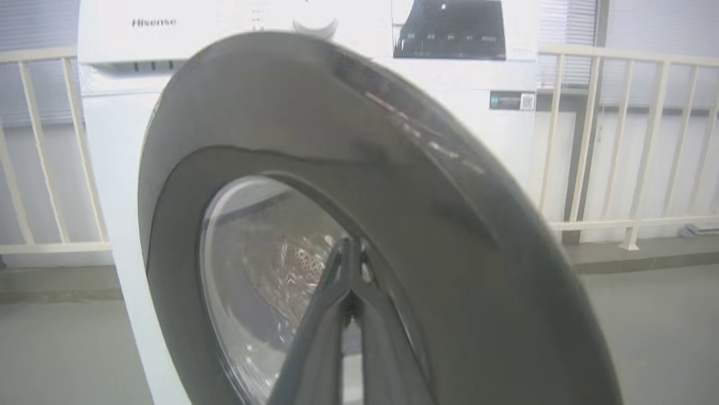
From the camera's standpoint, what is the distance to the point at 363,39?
32.8cm

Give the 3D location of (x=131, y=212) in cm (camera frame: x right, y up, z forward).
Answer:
(-28.5, -1.9, 33.5)

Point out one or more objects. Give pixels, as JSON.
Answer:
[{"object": "door", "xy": [394, 197]}]

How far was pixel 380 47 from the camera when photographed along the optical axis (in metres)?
0.330

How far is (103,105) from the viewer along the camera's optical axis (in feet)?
1.008

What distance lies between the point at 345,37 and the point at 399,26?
0.068 m

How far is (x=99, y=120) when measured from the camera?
31.0 centimetres

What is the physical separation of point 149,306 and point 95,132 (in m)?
0.232

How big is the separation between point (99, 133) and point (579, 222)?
1710mm

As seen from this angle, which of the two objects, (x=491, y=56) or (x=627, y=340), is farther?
(x=627, y=340)

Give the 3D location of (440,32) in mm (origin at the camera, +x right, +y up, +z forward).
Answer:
(100, 202, 331)

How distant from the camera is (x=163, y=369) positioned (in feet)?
1.242

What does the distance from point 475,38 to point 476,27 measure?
0.52 inches

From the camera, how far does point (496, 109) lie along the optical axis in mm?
347

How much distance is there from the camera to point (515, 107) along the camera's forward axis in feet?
1.140

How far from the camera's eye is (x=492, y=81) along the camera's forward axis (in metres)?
0.342
